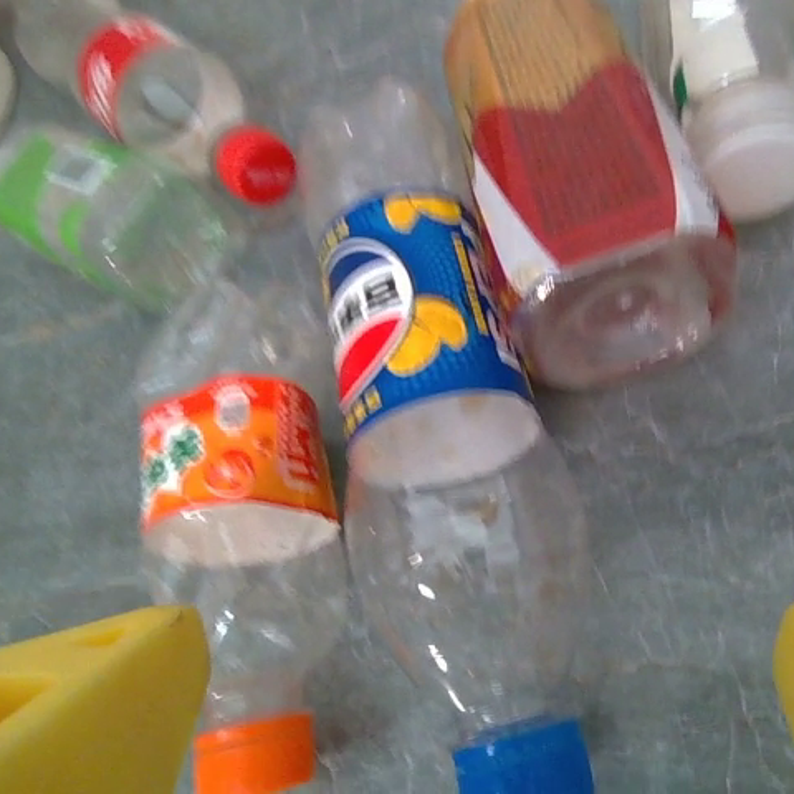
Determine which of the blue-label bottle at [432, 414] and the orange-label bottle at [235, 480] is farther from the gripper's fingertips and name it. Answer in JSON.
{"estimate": "orange-label bottle"}
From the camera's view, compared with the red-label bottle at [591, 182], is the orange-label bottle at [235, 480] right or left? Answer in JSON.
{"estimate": "left"}
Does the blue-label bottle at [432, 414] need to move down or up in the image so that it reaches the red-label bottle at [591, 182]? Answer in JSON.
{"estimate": "up"}
